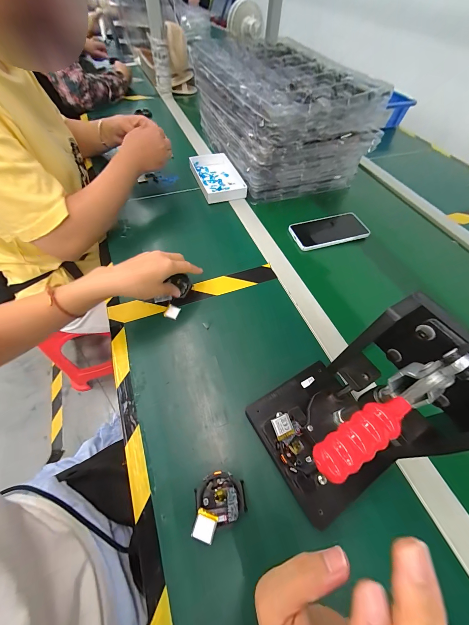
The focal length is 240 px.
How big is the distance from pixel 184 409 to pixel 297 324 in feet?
0.723

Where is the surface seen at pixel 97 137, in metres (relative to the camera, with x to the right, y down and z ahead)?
(-0.340, -0.434, 0.599)

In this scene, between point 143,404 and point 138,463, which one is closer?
point 138,463

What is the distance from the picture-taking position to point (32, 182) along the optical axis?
36.1 centimetres

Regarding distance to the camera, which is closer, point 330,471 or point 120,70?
point 330,471

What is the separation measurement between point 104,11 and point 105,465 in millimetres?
1746

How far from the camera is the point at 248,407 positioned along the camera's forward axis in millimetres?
306

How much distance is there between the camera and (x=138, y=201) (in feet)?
1.891

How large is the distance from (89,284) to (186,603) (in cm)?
35.2

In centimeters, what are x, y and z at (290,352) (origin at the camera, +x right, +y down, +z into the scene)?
(8.7, 6.2, 37.6)

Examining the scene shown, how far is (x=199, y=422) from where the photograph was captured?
0.310 meters

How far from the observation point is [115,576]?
0.308 m

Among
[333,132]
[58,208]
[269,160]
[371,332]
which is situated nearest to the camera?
[371,332]

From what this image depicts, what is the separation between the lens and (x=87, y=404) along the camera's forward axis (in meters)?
1.010

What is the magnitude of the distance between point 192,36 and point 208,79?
1.345 metres

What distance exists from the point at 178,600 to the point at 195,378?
212 millimetres

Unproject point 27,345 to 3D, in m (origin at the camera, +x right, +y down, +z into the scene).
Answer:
(-0.268, 0.043, 0.311)

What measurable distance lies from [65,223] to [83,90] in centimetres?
70.2

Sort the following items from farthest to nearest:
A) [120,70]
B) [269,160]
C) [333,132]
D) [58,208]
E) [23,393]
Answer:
[23,393] → [120,70] → [333,132] → [269,160] → [58,208]

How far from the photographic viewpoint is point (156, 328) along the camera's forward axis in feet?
1.263

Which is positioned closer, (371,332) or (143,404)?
(371,332)

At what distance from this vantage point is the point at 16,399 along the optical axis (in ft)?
3.283

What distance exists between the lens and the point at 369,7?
104.9 centimetres
